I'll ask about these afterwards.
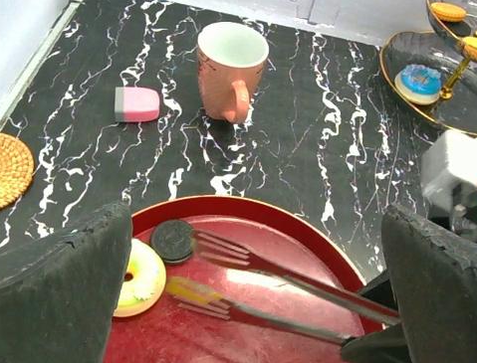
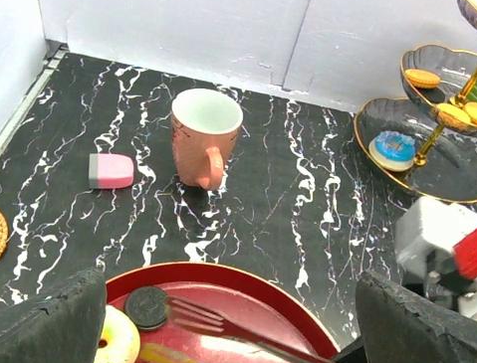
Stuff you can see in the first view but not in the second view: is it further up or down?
down

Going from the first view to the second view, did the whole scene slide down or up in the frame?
down

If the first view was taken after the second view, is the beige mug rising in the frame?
yes

